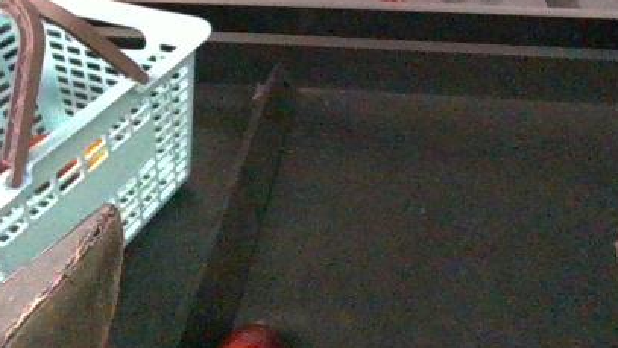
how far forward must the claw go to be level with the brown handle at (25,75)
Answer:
26.4 centimetres more.
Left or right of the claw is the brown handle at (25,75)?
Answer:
Left.
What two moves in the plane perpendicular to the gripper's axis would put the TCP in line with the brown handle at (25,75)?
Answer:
It's 19.9 centimetres left and 11.3 centimetres down in the gripper's frame.
